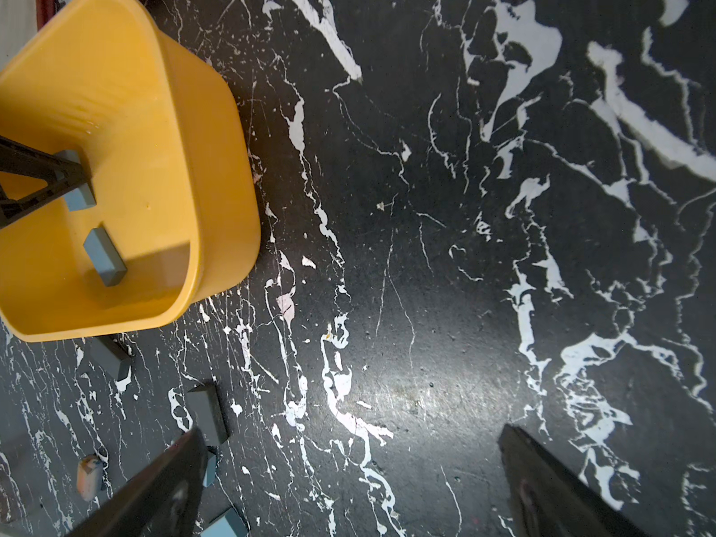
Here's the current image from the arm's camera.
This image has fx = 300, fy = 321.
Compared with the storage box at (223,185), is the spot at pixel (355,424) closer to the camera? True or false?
false
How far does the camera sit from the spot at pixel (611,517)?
about 0.062 meters
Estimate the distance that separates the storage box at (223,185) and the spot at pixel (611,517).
about 0.184 meters
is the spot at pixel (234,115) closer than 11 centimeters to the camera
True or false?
false
